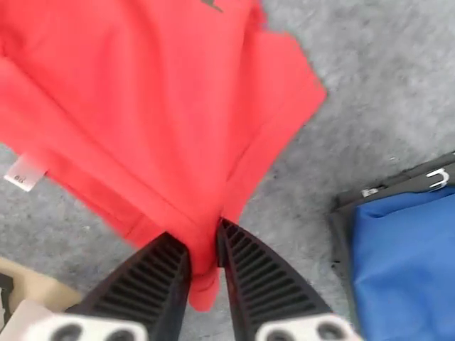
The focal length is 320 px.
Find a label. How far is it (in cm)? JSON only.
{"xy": [18, 172], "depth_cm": 18.4}
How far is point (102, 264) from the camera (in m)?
0.206
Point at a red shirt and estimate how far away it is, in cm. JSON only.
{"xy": [142, 106], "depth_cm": 16.2}
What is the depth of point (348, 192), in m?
0.229
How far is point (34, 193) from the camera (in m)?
0.189
